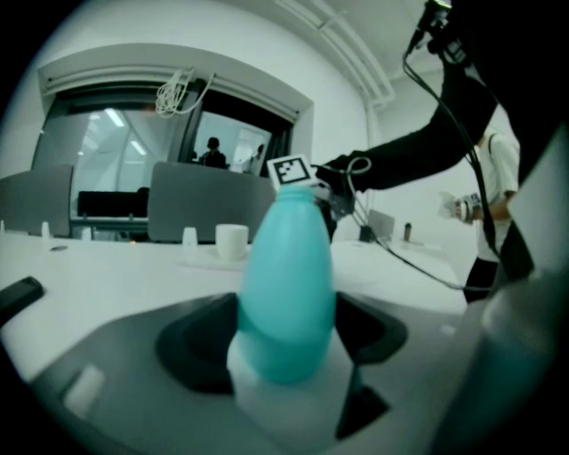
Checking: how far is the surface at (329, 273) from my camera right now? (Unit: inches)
3.0in.
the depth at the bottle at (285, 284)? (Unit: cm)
Estimated at 6.5cm.
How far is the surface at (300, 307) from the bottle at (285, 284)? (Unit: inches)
Straight line: 0.6in.
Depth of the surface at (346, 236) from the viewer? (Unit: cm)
The depth is 114.3cm.
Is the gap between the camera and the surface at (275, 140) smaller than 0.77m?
no
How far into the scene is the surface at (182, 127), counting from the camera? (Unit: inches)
Maybe 21.0in.
